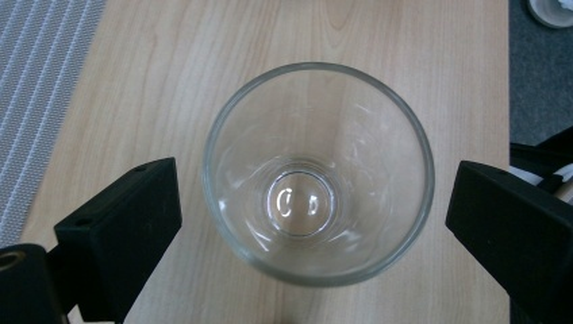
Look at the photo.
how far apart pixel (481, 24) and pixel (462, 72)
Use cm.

approx. 4.4 centimeters

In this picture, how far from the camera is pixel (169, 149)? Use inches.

approx. 7.6 inches

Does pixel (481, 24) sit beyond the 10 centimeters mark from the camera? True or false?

true

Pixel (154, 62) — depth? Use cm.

approx. 20.7 centimeters

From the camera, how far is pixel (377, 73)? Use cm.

approx. 20.6 centimeters

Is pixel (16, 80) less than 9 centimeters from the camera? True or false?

false

